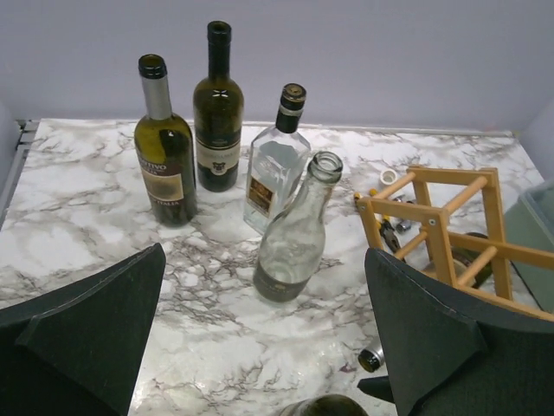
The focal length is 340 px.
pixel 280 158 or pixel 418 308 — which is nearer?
pixel 418 308

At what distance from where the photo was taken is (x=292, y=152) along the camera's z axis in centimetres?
43.9

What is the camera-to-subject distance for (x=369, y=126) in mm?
800

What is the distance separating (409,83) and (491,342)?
76.1 centimetres

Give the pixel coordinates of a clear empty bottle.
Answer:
(294, 238)

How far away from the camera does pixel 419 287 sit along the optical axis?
9.7 centimetres

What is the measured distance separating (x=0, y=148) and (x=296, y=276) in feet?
1.918

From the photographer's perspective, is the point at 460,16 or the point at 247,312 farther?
the point at 460,16

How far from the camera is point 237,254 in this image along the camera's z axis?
57.0 cm

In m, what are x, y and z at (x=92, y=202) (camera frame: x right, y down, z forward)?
(-0.321, -0.017, 0.576)

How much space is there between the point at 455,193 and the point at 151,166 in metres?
0.619

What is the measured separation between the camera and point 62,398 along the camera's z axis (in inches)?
3.15

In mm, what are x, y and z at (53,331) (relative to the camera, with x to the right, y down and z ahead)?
(-52, 27, 76)

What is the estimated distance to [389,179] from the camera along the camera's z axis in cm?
66.7

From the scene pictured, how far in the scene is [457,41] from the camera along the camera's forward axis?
0.646 meters

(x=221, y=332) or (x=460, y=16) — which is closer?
(x=221, y=332)

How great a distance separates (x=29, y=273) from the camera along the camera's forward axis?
0.497 m

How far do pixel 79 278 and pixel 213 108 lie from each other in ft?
1.059
